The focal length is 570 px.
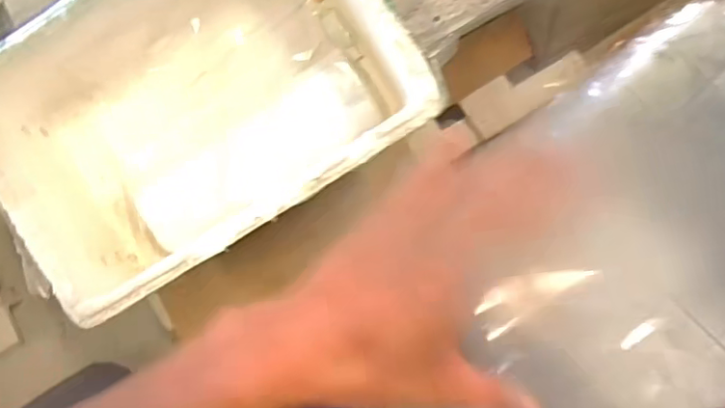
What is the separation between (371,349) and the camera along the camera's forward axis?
0.253m

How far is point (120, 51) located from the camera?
69.6 centimetres

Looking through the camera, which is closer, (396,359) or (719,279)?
(396,359)

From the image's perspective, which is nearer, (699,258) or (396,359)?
(396,359)

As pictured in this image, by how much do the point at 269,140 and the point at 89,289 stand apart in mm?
284

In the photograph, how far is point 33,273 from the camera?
61.2 centimetres

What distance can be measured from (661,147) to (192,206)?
50.6 centimetres

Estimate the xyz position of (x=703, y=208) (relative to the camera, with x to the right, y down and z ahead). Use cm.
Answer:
(27.6, 0.2, 50.1)

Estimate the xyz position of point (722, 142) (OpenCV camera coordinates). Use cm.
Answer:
(29.1, -5.2, 49.8)

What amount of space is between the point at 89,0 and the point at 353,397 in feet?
1.753

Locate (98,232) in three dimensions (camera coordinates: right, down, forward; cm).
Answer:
(-34.4, 3.8, 71.4)

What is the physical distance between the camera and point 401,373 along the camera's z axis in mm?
259

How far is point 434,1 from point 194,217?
1.460ft

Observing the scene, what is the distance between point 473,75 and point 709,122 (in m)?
0.491

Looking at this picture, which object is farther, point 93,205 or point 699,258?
point 93,205

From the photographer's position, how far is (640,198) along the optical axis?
1.660ft

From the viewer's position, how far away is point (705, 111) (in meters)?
0.498

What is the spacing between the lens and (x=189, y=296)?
37.83 inches

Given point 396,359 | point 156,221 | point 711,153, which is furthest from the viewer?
point 156,221

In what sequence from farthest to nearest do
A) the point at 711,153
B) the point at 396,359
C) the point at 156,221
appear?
the point at 156,221 → the point at 711,153 → the point at 396,359

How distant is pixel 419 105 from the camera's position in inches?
24.06

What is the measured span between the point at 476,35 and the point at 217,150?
1.531ft

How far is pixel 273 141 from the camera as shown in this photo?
2.416 feet
